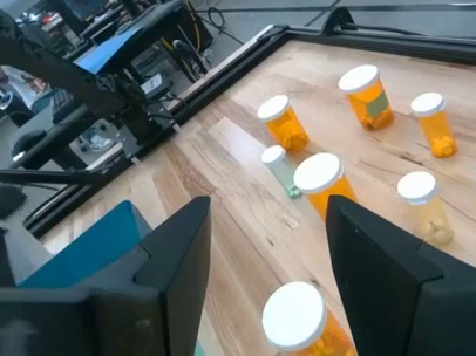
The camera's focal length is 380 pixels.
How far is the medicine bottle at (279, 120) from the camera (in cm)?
50.7
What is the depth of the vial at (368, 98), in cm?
44.5
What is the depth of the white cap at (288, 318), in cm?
26.5
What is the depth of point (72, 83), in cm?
64.1
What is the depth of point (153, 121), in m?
0.804
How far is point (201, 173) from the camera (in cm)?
61.3
